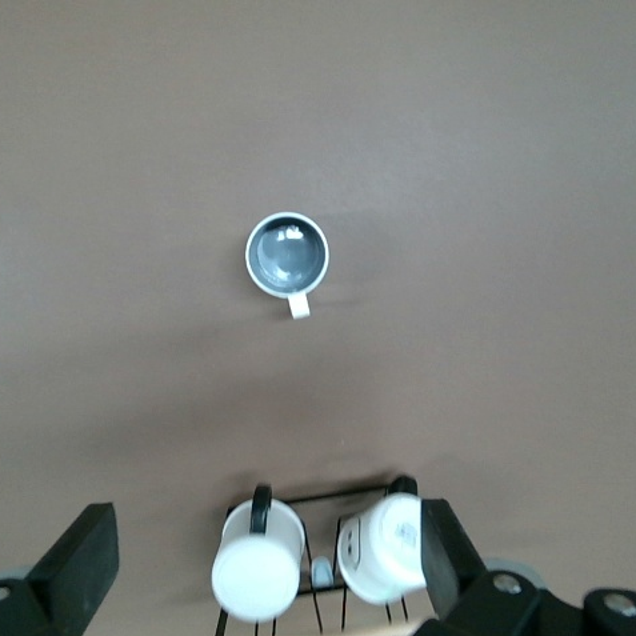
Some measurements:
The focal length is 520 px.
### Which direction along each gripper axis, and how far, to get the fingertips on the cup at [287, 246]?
left by 0.3 cm, up by 9.6 cm, forward by 42.9 cm

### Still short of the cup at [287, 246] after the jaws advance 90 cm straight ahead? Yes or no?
no

